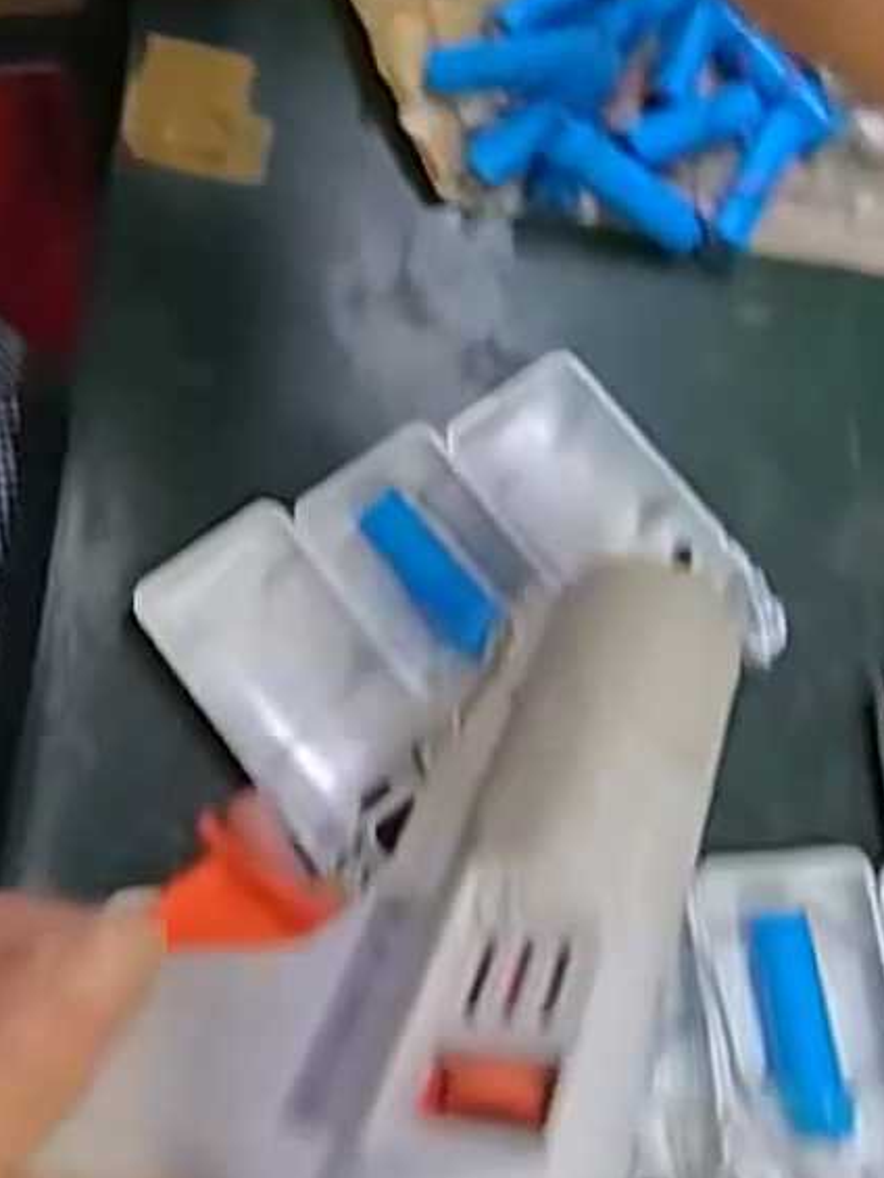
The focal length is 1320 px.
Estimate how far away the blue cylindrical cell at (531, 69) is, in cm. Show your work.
Edges: (424, 65), (616, 65)
Real size ≈ 5.3 cm
Size in pixels = 616 - 424 = 192 px
Depth = focal length × real size / size in pixels = 1320 × 5.3 / 192 = 36.4 cm
